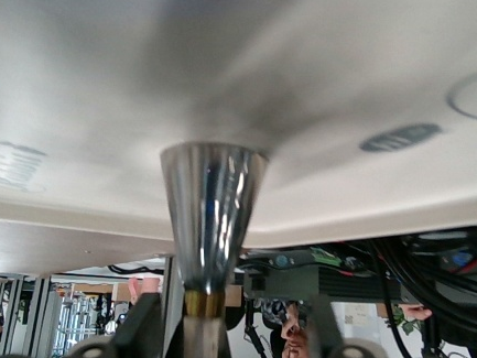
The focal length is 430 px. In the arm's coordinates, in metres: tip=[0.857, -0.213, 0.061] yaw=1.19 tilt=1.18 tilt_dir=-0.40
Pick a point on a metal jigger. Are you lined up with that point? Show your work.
Metal jigger: at (214, 179)
Spot straight below the gripper: (239, 179)
Error right in the picture ≈ -0.006 m
Error up in the picture ≈ 0.032 m
Picture right, in the arm's axes = (cos(yaw), sin(yaw)) = (cos(1.19), sin(1.19)) = (0.372, 0.928)
Picture up, in the arm's axes = (-sin(yaw), cos(yaw)) = (-0.928, 0.372)
Move = error right × picture right + error up × picture up = -0.006 × (0.372, 0.928) + 0.032 × (-0.928, 0.372) = (-0.032, 0.006) m
Goal = tip + move = (0.857, -0.213) + (-0.032, 0.006) = (0.825, -0.207) m
Distance to move = √((-0.032)² + 0.006²) = 0.033 m
Lined up (within 0.02 m)? 0.033 ≥ 0.02, so no
